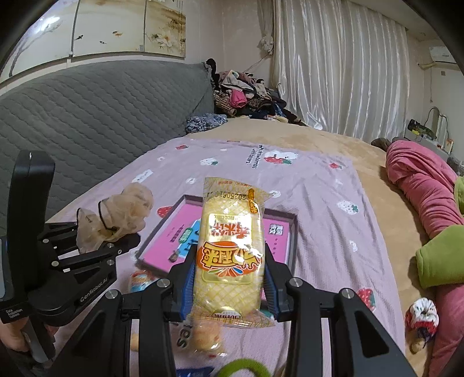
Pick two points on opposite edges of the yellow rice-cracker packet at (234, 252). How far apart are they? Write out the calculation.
True size ≈ 3.8 cm
Edges: (197, 249), (264, 255)
Size in the image = sqrt((264 - 197)^2 + (255 - 249)^2) = 67 px
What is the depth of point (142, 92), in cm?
79.4
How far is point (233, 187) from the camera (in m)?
0.12
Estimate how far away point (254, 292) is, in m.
0.09
